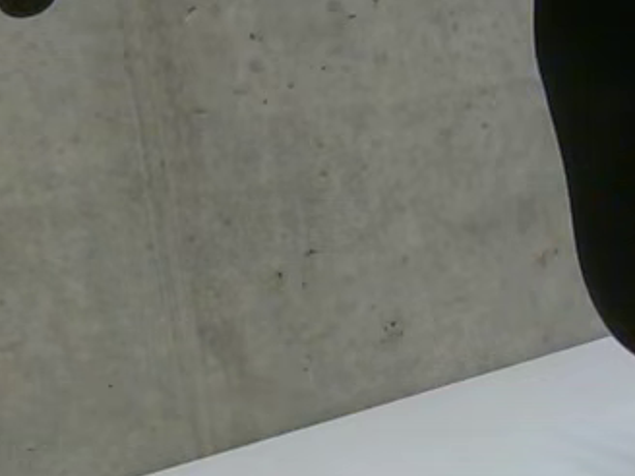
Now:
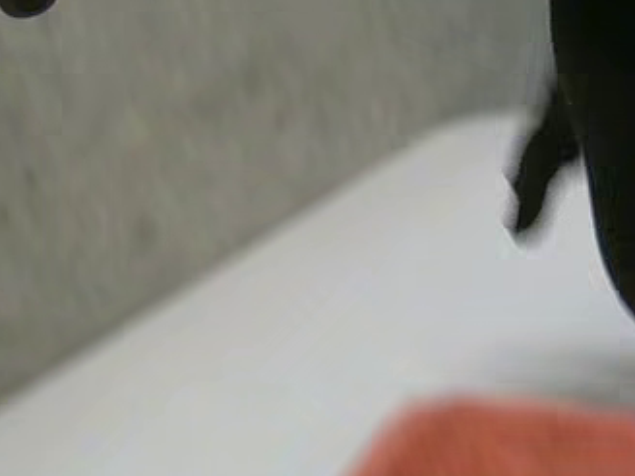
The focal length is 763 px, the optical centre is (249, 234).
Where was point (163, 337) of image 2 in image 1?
[393, 431]
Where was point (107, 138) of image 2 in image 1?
[383, 235]
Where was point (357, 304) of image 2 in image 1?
[606, 455]
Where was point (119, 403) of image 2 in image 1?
out of view
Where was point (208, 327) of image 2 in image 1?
[440, 435]
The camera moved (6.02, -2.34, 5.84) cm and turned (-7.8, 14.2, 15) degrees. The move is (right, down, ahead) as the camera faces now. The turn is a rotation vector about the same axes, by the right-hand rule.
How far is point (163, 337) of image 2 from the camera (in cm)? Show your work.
Match in image 1: (393, 431)
Lens distortion: small
Without the rotation = (393, 431) rotated by (7.8, -14.2, -15) degrees = (234, 303)
Disparity in x = 234 - 163 = 71 px
Pixels from centre = 234 - 249 = -15 px
Depth = (focal length · move right - pixels from centre · move ahead) / disparity = (763 · 6.02 - (-15) · 5.84) / 71 = (4593.26 - (-87.6)) / 71 = 4680.86 / 71 = 65.9 cm
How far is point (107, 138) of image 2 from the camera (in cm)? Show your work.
Match in image 1: (383, 235)
Lens distortion: small
Without the rotation = (383, 235) rotated by (7.8, -14.2, -15) degrees = (177, 122)
Disparity in x = 177 - 107 = 70 px
Pixels from centre = 177 - 249 = -72 px
Depth = (focal length · move right - pixels from centre · move ahead) / disparity = (763 · 6.02 - (-72) · 5.84) / 70 = (4593.26 - (-420.48)) / 70 = 5013.74 / 70 = 71.6 cm
